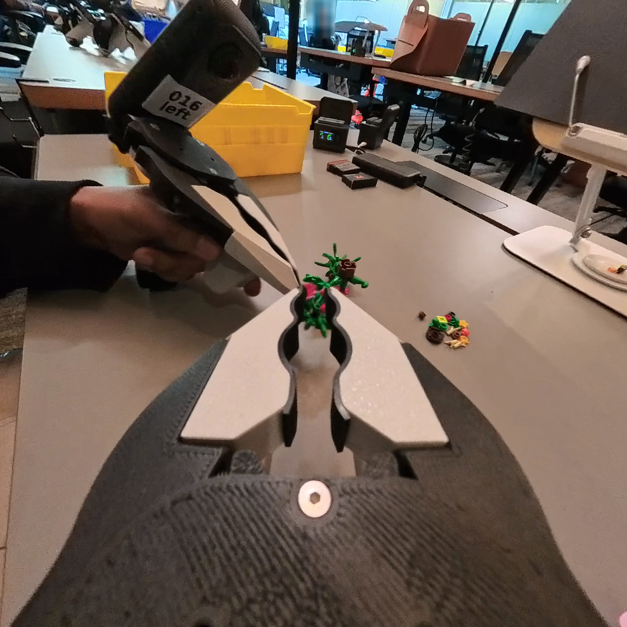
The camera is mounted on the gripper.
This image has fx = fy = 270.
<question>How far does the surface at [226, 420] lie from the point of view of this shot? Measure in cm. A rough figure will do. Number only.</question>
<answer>7</answer>
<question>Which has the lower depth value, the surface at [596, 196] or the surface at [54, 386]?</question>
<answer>surface at [54, 386]</answer>
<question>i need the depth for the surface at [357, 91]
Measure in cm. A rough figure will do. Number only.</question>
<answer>294</answer>
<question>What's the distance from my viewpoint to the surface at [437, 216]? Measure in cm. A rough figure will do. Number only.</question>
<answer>43</answer>
